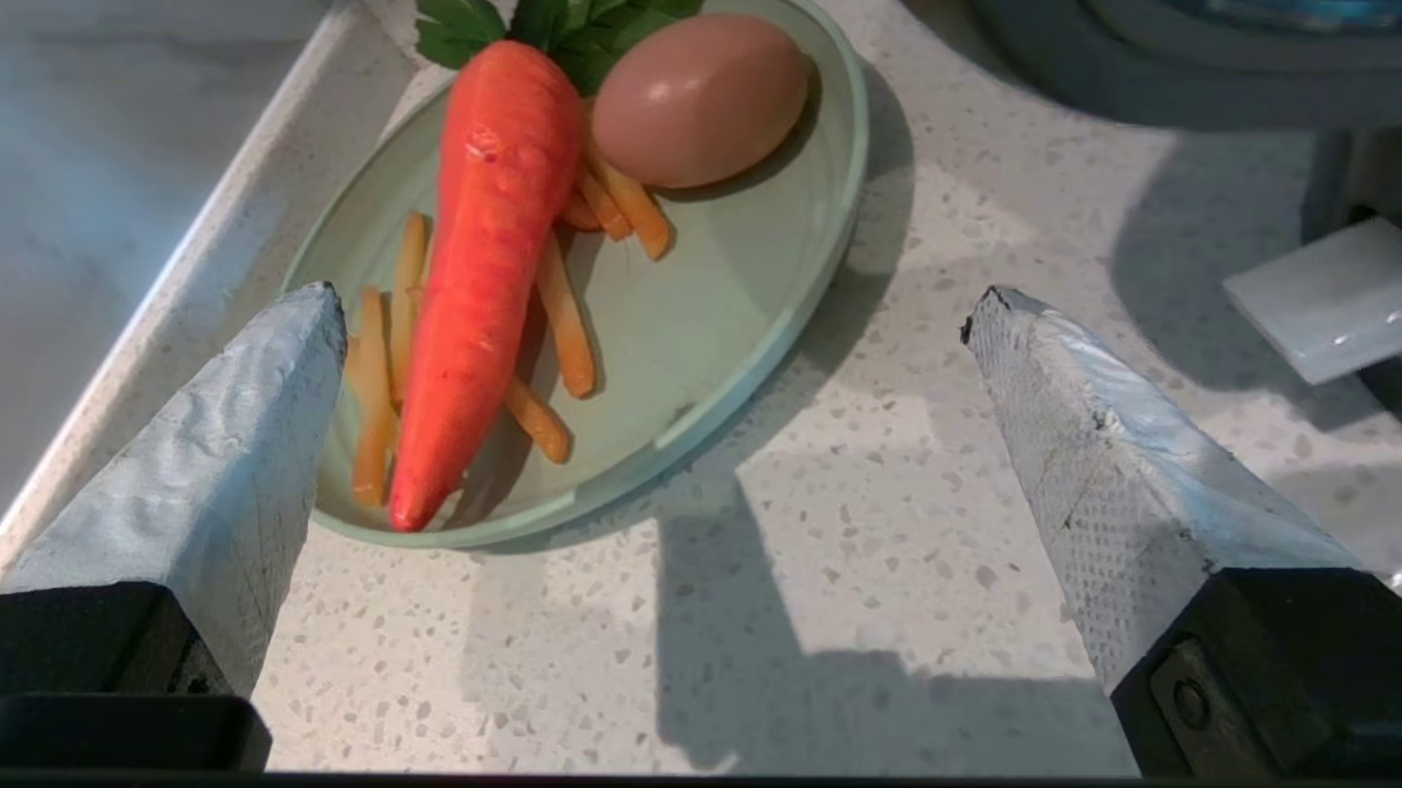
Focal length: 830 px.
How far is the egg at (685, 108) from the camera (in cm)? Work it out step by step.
Real size ≈ 5.9 cm
Edge pixels: (600, 151), (800, 51)
Size in pixels = √((800 - 600)² + (151 - 51)²) = 224 px
Distance from the camera = focal length · real size / size in pixels = 830 · 5.9 / 224 = 21.9 cm
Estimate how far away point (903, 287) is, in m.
0.19
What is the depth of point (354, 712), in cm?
20.8
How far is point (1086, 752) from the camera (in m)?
0.13
